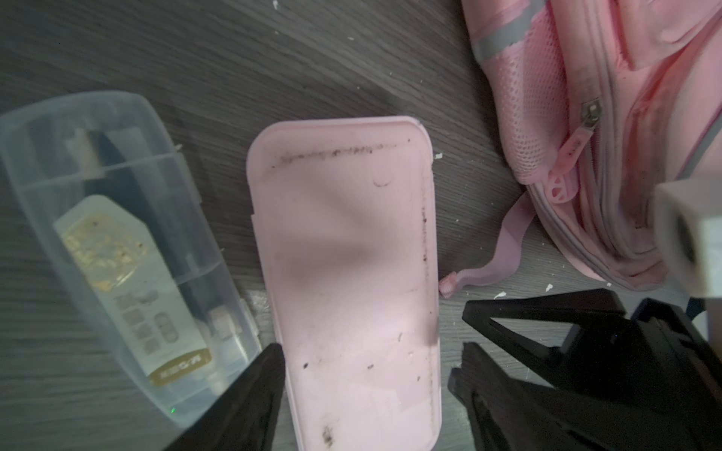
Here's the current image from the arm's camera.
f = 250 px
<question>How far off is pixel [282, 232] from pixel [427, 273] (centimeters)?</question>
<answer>It comes to 7.7 centimeters.</answer>
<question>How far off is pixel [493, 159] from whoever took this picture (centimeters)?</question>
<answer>The depth is 18.9 centimeters.</answer>
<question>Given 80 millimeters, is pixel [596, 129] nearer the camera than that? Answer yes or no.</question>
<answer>No.</answer>
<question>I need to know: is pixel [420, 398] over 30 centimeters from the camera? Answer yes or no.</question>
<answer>No.</answer>
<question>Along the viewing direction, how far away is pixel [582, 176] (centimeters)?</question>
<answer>Pixel [582, 176] sits about 18.5 centimeters away.</answer>
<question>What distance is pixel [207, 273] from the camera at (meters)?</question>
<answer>0.108 meters, roughly.</answer>
